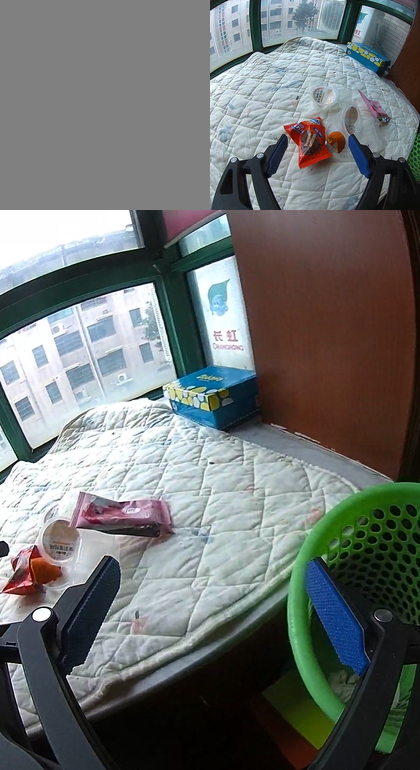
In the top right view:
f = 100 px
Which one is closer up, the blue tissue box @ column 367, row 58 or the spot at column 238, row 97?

spot at column 238, row 97

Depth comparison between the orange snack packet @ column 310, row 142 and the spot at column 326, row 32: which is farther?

spot at column 326, row 32

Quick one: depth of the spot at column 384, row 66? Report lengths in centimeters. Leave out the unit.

38.5

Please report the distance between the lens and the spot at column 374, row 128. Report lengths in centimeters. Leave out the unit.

17.4

